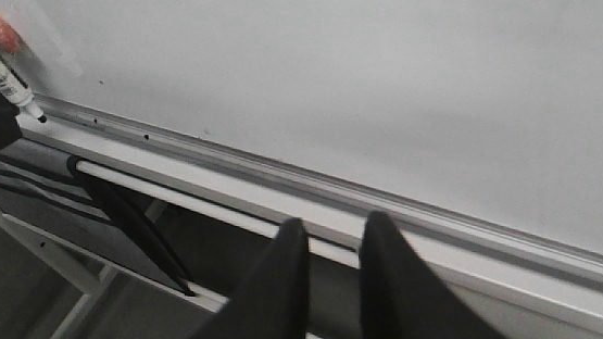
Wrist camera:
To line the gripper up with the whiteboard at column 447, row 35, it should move 0.039 meters to the right and 0.030 meters up.
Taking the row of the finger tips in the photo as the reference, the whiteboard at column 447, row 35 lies above it.
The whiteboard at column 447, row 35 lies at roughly 0.187 meters from the camera.
